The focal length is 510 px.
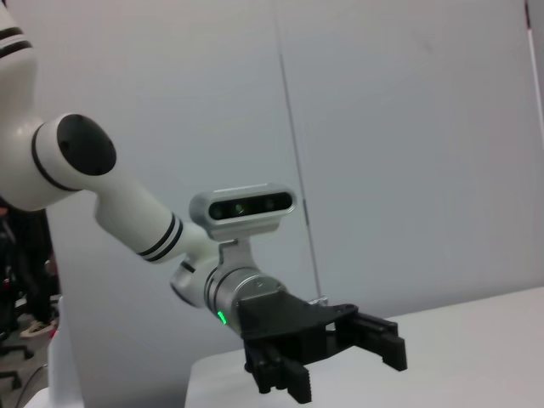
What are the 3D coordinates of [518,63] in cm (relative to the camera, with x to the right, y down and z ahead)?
(39.4, -23.3, 85.3)

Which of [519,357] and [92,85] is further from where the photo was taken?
[92,85]

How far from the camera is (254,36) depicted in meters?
0.81

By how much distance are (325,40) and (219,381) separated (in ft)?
1.77

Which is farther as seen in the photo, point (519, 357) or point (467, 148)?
point (467, 148)

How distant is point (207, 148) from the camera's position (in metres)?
0.81

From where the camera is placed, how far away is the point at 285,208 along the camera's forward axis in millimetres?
475

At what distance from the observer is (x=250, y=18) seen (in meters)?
0.80

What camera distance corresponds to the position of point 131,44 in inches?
31.07

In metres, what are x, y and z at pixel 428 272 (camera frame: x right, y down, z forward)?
(0.255, 0.113, 0.872)

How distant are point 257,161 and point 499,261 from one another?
444 mm

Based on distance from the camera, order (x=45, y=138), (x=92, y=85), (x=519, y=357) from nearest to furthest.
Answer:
(x=45, y=138), (x=519, y=357), (x=92, y=85)

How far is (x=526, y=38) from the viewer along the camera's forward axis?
33.47 inches

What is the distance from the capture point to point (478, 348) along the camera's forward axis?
699mm

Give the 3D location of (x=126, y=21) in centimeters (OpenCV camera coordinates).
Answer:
(-22.9, -27.8, 78.6)

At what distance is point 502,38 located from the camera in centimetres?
84.6

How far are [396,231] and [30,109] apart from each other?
1.985 feet

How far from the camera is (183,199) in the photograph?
817mm

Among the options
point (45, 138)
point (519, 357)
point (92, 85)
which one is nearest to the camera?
point (45, 138)

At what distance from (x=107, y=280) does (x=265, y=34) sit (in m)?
0.46

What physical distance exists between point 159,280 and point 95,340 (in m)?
0.14

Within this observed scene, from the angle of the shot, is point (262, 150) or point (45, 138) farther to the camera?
point (262, 150)

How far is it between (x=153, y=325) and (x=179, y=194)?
0.21m
